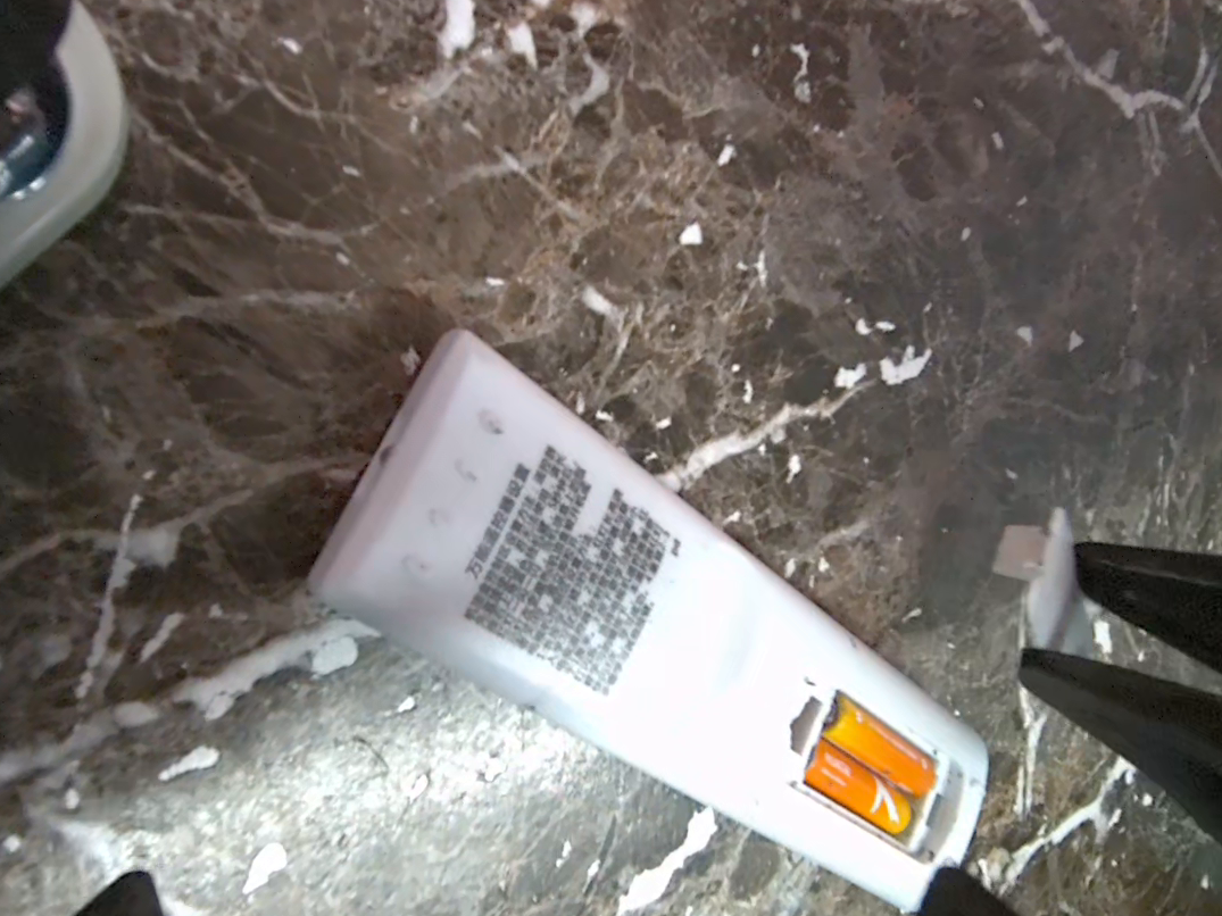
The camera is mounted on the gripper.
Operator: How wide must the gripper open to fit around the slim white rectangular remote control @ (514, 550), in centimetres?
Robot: 4.6 centimetres.
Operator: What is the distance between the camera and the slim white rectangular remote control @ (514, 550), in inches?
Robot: 5.3 inches.
